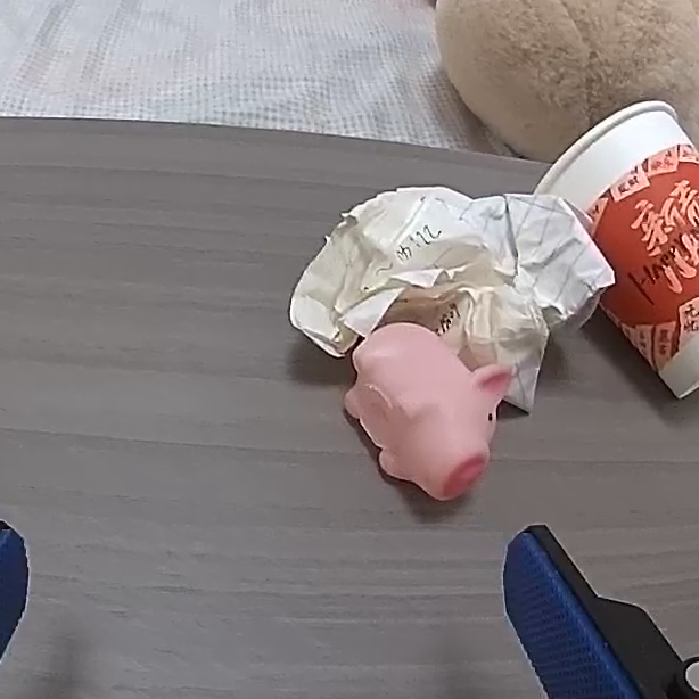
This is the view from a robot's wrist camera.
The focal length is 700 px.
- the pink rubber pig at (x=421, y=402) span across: 3.7cm.
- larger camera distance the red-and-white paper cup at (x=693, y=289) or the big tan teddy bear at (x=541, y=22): The big tan teddy bear.
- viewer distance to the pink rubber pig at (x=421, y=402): 16.5cm.
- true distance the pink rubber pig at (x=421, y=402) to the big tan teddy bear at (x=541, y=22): 28.4cm.
